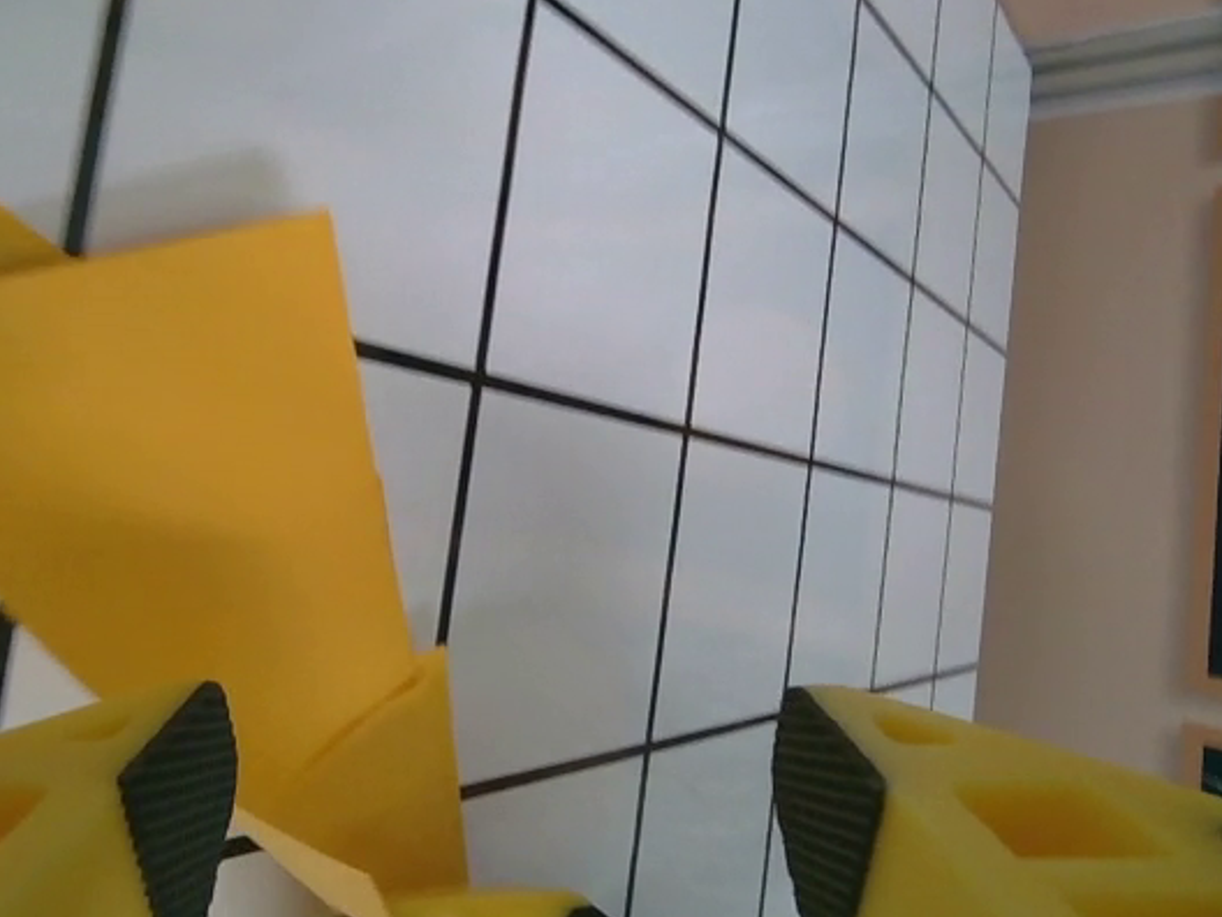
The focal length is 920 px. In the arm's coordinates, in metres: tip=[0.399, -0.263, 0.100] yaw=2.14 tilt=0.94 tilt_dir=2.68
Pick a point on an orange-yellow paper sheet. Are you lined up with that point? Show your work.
Orange-yellow paper sheet: at (128, 431)
Where the gripper would land if lowered straight down: (94, 586)
Gap right in the image ≈ 0.005 m
Gap up in the image ≈ 0.026 m
Image right, in the arm's axes = (cos(yaw), sin(yaw)) = (cos(2.14), sin(2.14)) = (-0.539, 0.842)
Image up, in the arm's axes = (-sin(yaw), cos(yaw)) = (-0.842, -0.539)
Move = gap right × image right + gap up × image up = 0.005 × (-0.539, 0.842) + 0.026 × (-0.842, -0.539) = (-0.025, -0.010) m
New position = tip + move = (0.399, -0.263) + (-0.025, -0.010) = (0.374, -0.273) m
Length of the move = √((-0.025)² + (-0.010)²) = 0.027 m
Lined up (within 0.02 m)? 0.027 ≥ 0.02, so no
